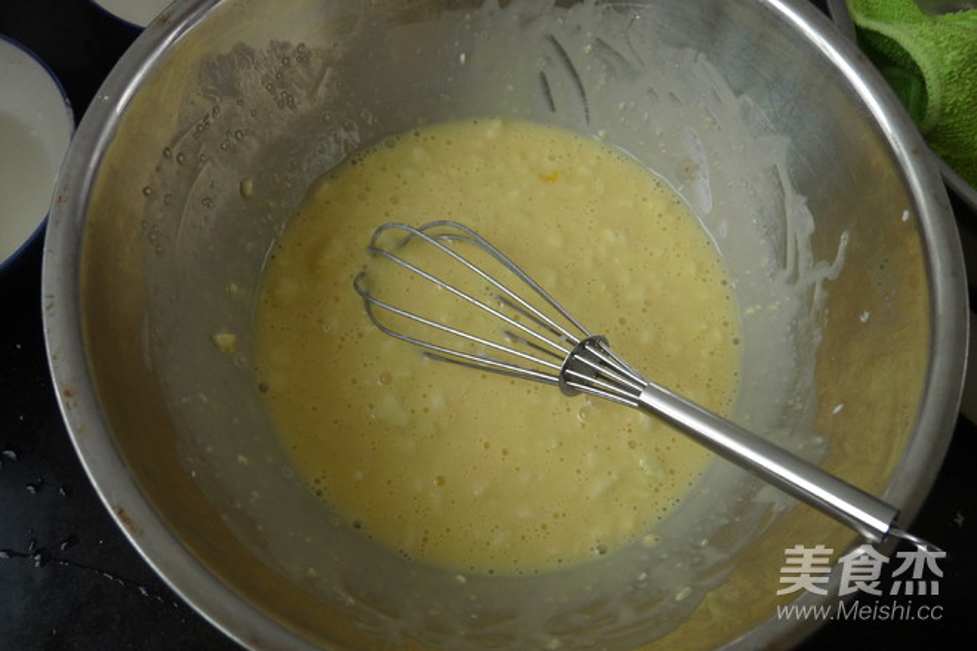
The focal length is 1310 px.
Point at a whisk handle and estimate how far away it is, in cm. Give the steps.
Pixel: (774, 463)
Edge pixels: (641, 392), (893, 531)
Span in pixels = √((893 - 641)² + (531 - 392)²) = 288 px
Physical span ≈ 8.6 cm
Depth = focal length · physical span / span in pixels = 1310 · 8.6 / 288 = 39.1 cm
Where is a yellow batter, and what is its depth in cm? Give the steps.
Pixel: (474, 422)
Edge pixels: (274, 417), (727, 284)
Span in pixels = √((727 - 274)² + (417 - 284)²) = 472 px
Physical span ≈ 19.4 cm
Depth = focal length · physical span / span in pixels = 1310 · 19.4 / 472 = 53.8 cm
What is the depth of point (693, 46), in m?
0.540
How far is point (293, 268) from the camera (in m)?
0.556
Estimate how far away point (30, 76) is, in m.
0.576
